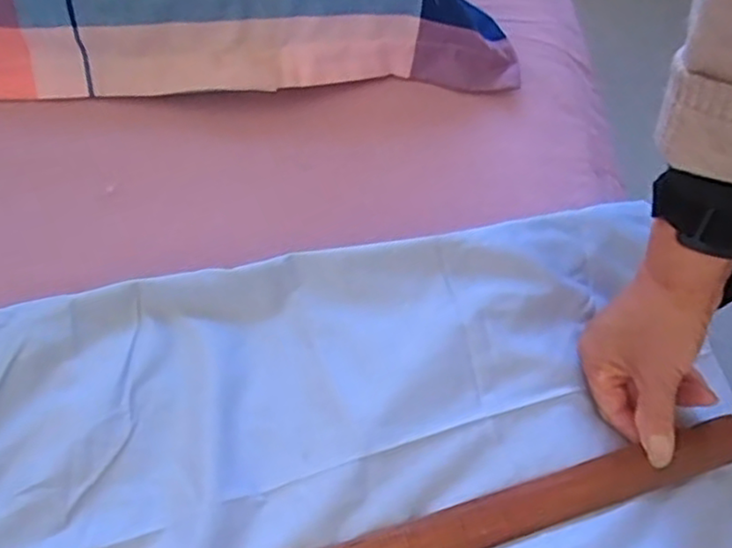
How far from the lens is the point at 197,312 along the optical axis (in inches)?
17.29

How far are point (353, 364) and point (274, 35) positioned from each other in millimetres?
272

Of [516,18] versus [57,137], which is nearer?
[57,137]

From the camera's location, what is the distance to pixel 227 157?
1.697ft

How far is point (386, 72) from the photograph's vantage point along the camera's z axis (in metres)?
0.549

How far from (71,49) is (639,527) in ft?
1.730

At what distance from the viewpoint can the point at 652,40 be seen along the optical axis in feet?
5.165

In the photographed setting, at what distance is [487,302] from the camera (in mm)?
456

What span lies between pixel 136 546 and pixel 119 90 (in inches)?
13.77

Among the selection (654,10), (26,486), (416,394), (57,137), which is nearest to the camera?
(26,486)

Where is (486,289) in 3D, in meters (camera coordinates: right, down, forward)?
(0.079, 0.009, 0.460)

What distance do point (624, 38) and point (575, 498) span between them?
144.3 cm

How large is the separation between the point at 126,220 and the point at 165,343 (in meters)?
0.118

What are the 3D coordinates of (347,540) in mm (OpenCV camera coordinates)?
(-14, 153, 393)

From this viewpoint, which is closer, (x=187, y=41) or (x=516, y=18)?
(x=187, y=41)

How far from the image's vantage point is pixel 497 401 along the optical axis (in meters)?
0.439

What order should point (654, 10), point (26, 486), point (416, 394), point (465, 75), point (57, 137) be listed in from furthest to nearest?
point (654, 10), point (465, 75), point (57, 137), point (416, 394), point (26, 486)

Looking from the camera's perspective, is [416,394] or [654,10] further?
[654,10]

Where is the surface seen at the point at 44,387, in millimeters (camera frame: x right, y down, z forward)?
(-206, 72, 397)

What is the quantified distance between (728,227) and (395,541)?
0.834 feet

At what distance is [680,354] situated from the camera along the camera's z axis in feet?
1.377

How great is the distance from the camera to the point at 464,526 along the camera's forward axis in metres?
0.404

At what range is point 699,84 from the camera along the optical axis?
1.106ft
